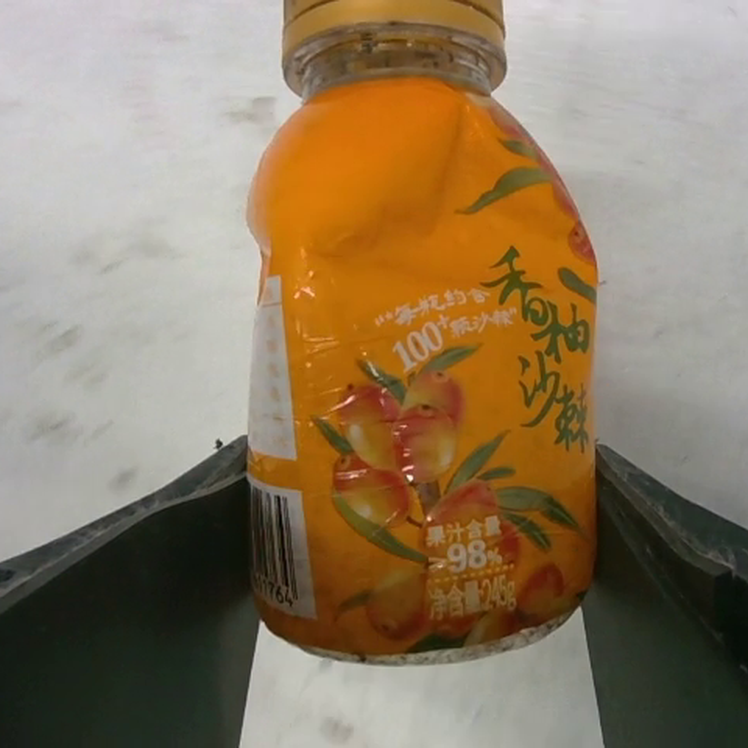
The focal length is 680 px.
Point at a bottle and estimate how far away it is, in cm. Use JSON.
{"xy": [424, 444], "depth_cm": 9.6}
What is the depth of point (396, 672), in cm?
21.8
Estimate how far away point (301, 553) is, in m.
0.097
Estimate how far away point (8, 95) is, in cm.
25.6
